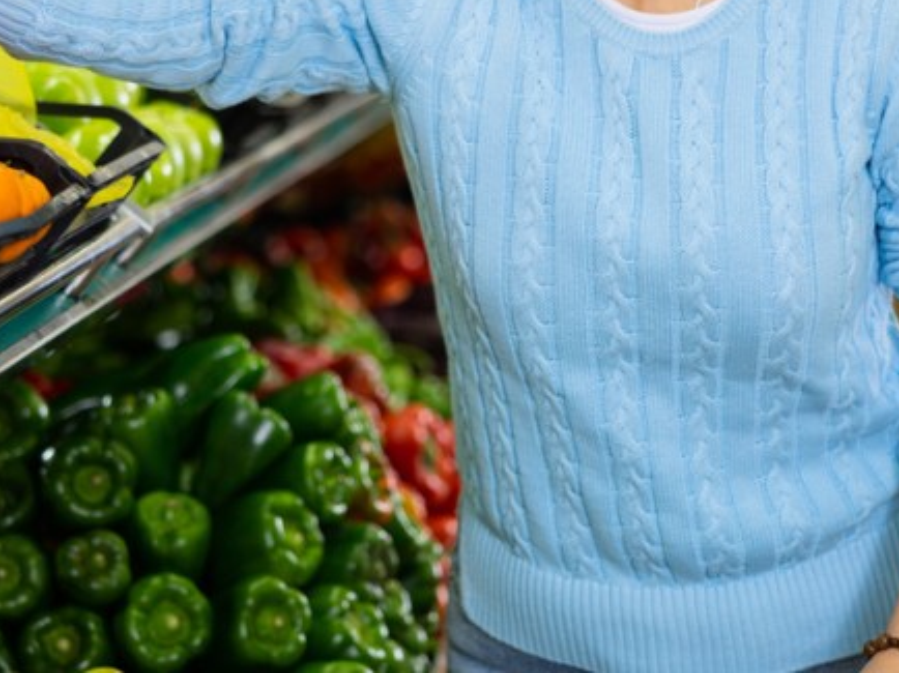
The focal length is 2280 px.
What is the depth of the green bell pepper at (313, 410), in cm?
271.9
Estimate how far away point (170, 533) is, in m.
2.422
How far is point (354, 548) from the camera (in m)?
2.541
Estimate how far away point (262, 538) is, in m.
2.455
